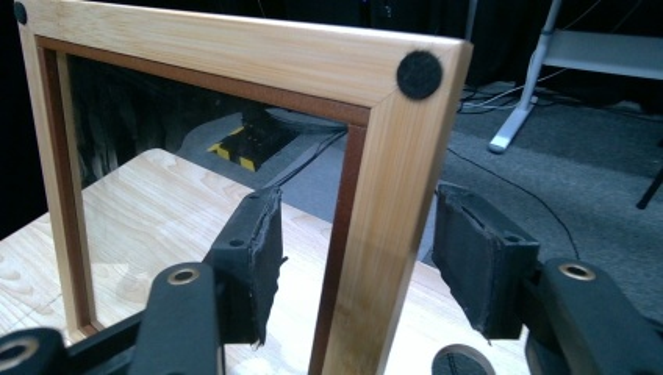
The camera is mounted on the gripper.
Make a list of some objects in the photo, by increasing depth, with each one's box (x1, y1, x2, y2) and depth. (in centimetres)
1. wooden picture frame: [14, 0, 471, 373], 8.5 cm
2. white metal table leg: [488, 0, 561, 153], 148.8 cm

